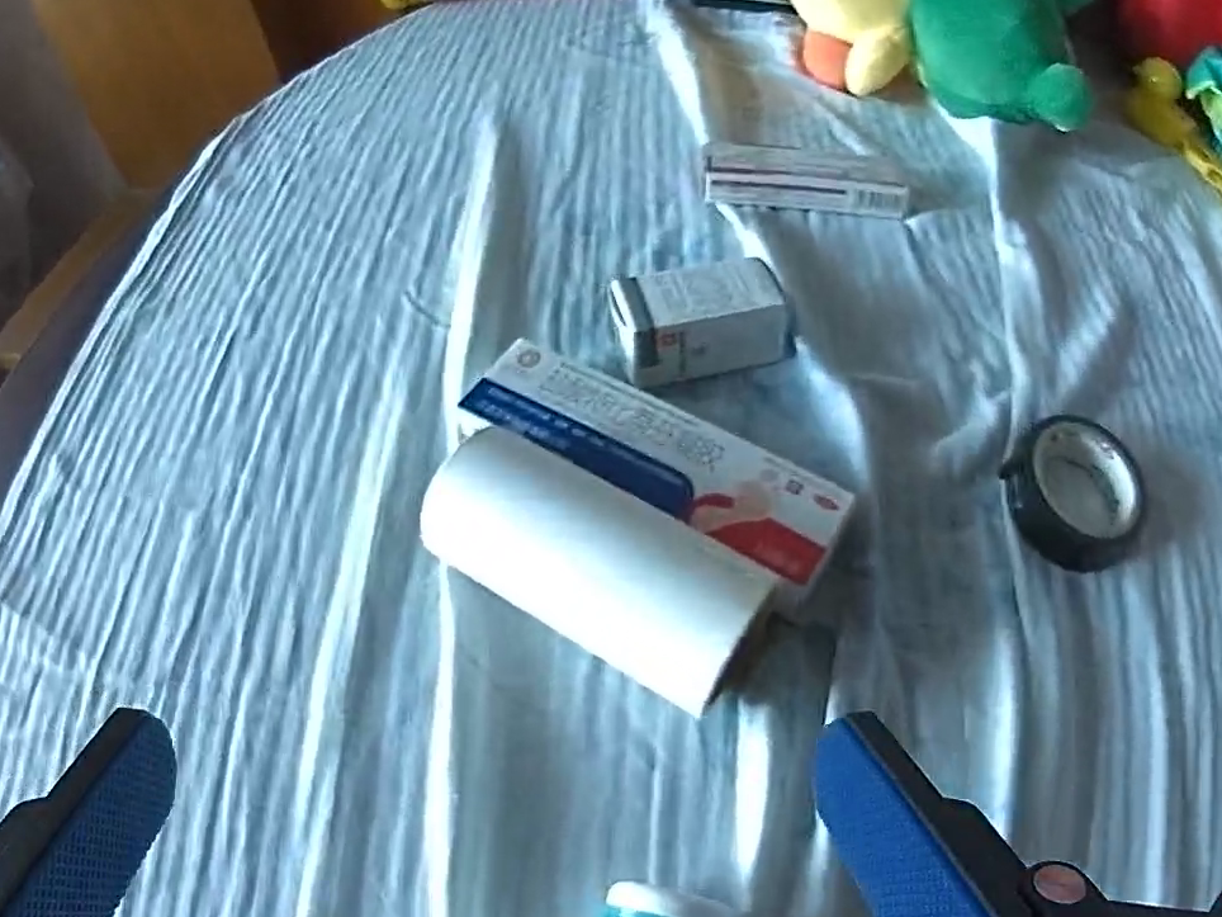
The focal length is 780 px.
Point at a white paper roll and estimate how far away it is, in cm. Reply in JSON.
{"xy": [596, 587], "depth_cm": 20.2}
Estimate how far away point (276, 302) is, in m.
0.347
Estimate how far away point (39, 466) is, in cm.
31.8
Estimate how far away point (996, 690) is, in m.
0.193
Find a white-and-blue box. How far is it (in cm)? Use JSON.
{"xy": [659, 473], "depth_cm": 23.3}
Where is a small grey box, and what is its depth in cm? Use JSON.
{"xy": [701, 321], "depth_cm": 25.7}
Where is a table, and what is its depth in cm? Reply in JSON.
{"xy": [207, 511], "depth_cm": 28.5}
